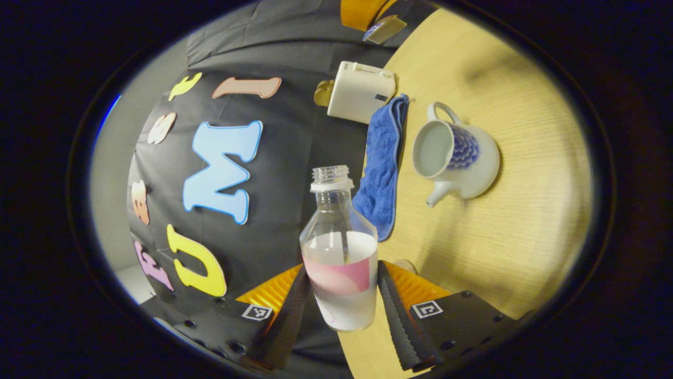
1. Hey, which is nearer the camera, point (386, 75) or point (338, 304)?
Point (338, 304).
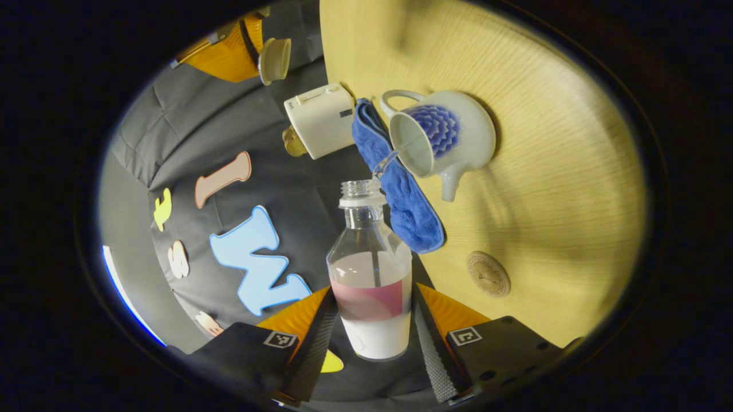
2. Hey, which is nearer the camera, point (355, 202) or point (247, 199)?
Point (355, 202).
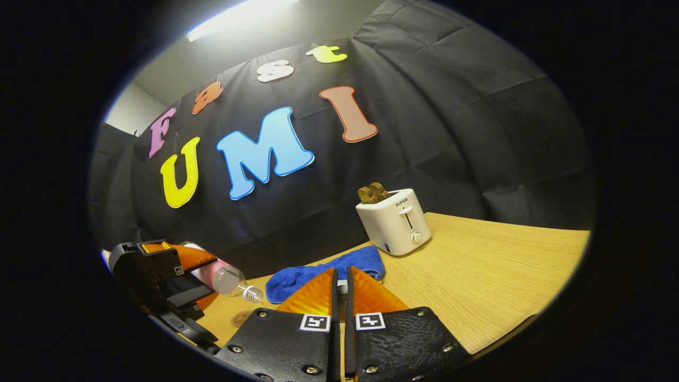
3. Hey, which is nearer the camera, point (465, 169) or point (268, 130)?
Point (465, 169).
